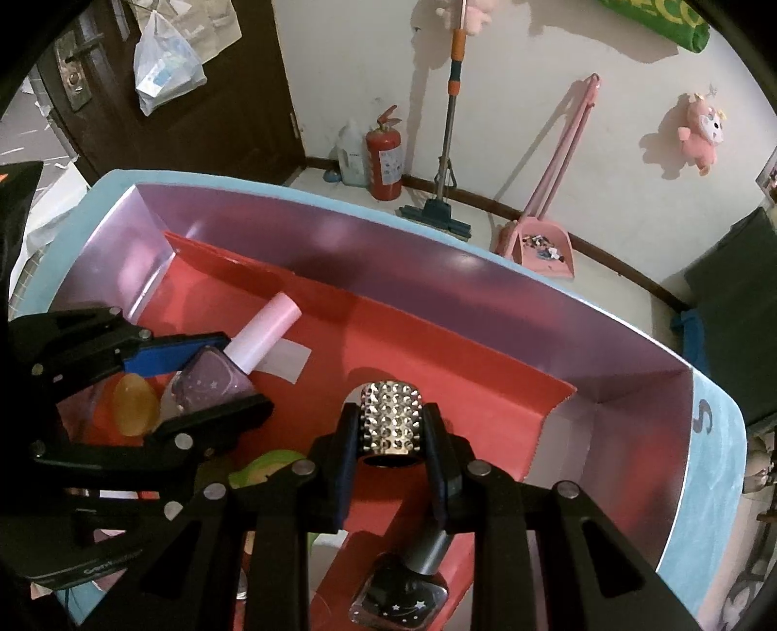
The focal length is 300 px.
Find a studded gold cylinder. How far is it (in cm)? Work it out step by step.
Position in the image: (389, 404)
Opposite edges: (361, 422), (420, 424)
Apparent size = √((420 - 361)² + (424 - 422)²) = 59 px
Real size ≈ 2.2 cm
Depth = focal length × real size / apparent size = 300 × 2.2 / 59 = 11.2 cm
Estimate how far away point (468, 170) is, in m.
0.975
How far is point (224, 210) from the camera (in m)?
0.118
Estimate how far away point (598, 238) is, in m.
0.939
